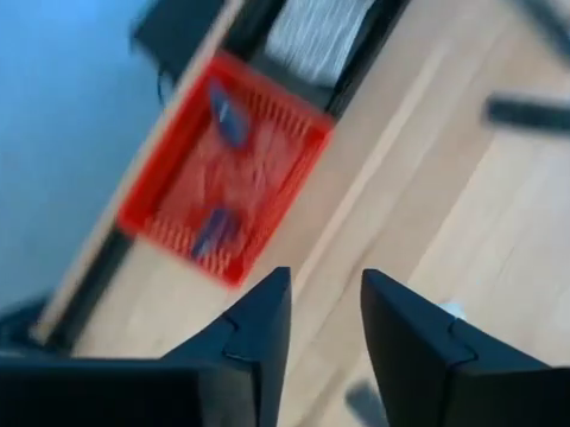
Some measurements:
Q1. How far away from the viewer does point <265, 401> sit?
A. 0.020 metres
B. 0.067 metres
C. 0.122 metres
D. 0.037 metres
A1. B. 0.067 metres

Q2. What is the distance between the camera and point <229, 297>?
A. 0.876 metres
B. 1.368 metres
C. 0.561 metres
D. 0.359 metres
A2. D. 0.359 metres

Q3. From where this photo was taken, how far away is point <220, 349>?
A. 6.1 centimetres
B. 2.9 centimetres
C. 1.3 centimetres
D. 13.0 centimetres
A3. A. 6.1 centimetres

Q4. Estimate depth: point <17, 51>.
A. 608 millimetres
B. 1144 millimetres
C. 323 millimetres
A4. B. 1144 millimetres

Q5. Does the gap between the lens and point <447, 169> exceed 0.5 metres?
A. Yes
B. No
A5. B. No

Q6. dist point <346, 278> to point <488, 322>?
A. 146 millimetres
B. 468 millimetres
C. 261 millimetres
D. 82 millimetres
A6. A. 146 millimetres

